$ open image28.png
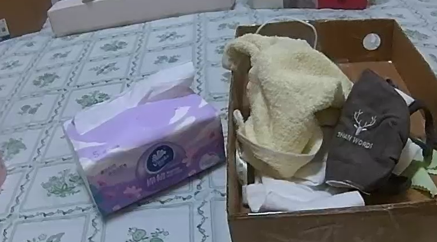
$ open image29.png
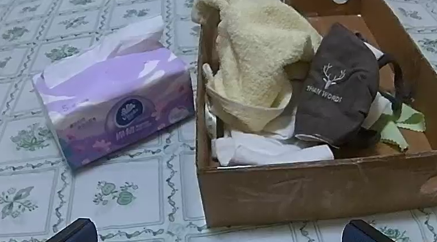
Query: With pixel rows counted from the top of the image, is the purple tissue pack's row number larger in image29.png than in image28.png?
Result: no
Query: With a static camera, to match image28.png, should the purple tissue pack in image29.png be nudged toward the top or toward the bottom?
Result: toward the bottom
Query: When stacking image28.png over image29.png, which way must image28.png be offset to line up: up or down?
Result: up
